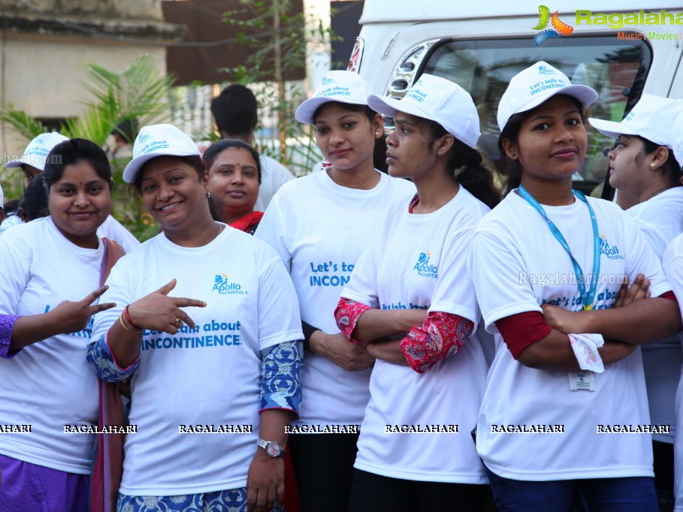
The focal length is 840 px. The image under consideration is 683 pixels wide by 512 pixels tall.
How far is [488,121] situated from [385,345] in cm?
213

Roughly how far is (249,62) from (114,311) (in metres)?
6.15

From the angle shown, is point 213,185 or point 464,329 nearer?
point 464,329

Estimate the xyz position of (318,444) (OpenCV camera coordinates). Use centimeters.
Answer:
(-10, 78, 347)

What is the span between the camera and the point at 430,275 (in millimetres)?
3113

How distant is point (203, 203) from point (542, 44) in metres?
2.28

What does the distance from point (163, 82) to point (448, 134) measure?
6140mm

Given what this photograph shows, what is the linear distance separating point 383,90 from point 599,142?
1276 millimetres

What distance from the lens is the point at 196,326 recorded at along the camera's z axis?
10.6 ft

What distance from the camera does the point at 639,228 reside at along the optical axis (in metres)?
3.30

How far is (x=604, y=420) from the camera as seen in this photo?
282 cm

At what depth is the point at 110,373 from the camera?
127 inches

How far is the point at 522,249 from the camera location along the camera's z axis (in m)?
2.91

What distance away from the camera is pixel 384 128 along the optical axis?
4.48m

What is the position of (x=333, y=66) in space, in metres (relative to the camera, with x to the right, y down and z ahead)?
(-0.08, -1.76, 7.82)

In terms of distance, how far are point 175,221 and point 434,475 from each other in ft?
4.60

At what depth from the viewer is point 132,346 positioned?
10.2ft

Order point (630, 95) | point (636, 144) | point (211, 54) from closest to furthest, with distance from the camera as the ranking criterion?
point (636, 144), point (630, 95), point (211, 54)

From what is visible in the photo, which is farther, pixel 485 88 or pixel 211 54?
pixel 211 54

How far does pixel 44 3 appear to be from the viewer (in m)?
12.0

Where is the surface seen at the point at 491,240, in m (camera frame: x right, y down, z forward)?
(0.52, -0.05, 2.91)

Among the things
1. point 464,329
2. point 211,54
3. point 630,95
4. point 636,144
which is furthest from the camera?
point 211,54

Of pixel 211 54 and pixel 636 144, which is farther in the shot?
pixel 211 54
